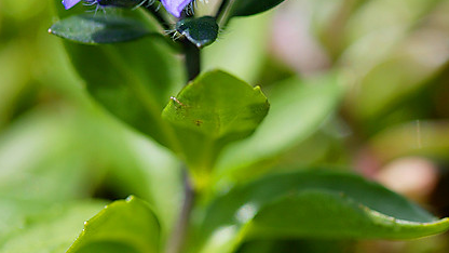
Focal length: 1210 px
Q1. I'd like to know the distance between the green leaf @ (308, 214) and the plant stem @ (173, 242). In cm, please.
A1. About 1.3 cm, straight-line.

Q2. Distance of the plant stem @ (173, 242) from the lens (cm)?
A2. 10.3 cm, roughly.

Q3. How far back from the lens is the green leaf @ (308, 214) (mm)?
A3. I'd say 97 mm.

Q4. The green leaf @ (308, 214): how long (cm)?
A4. 2.0 cm, roughly.

